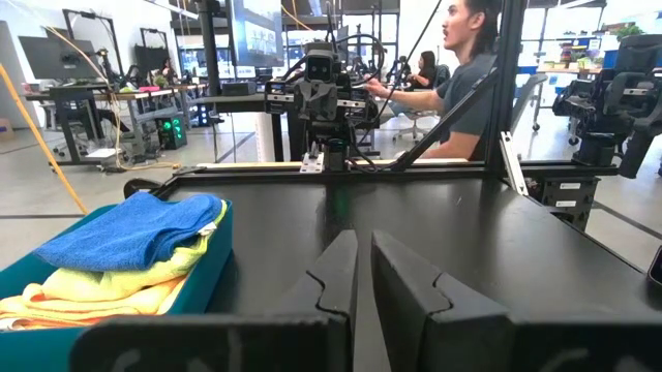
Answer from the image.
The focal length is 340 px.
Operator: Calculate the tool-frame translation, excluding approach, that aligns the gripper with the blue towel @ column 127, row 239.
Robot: 211 millimeters left; 100 millimeters down
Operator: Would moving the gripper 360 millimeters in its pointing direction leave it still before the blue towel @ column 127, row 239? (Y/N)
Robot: N
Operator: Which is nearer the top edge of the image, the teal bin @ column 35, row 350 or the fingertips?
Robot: the fingertips
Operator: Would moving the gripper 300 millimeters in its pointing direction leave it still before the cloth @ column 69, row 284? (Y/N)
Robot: N
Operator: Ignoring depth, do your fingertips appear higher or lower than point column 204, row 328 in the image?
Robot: higher
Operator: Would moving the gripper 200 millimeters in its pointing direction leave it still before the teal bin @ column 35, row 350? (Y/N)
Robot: N
